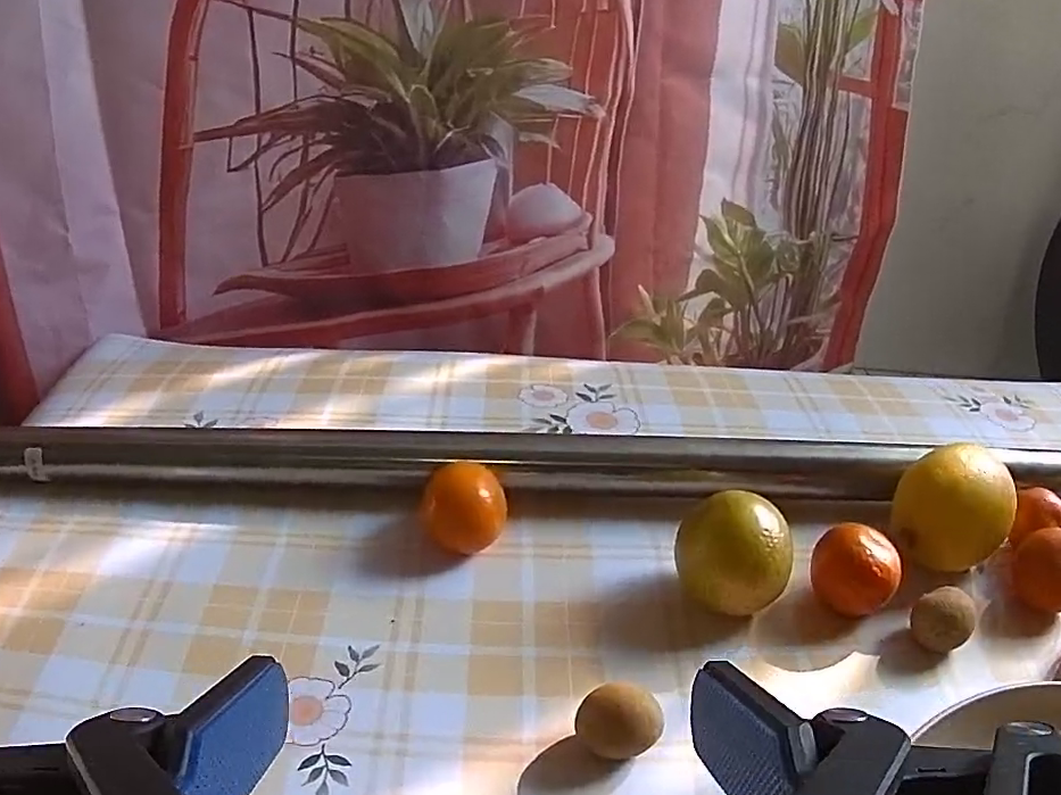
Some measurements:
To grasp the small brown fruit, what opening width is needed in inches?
The width across the small brown fruit works out to 1.1 inches.

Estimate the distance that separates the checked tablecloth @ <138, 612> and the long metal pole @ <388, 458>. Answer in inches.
The 3D distance between the checked tablecloth and the long metal pole comes to 5.1 inches.

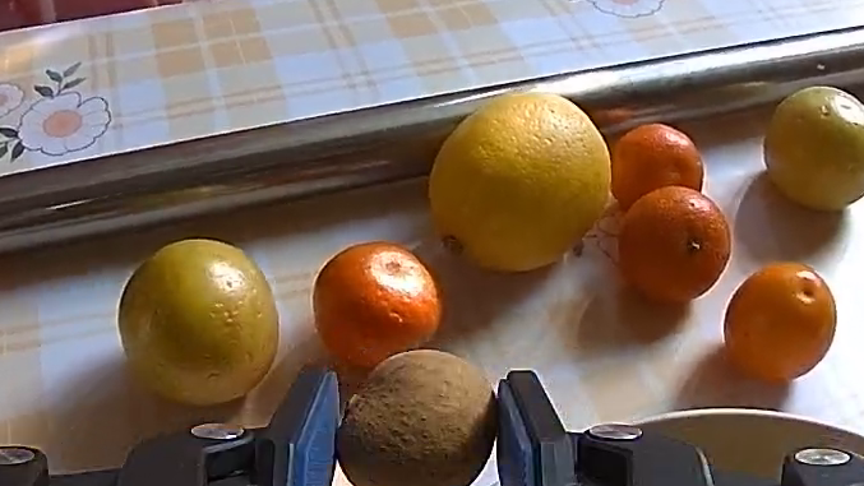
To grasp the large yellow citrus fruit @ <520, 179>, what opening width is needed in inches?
The width across the large yellow citrus fruit @ <520, 179> works out to 2.2 inches.

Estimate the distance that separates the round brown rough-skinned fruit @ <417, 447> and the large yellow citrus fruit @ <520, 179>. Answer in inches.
The 3D distance between the round brown rough-skinned fruit @ <417, 447> and the large yellow citrus fruit @ <520, 179> comes to 6.4 inches.

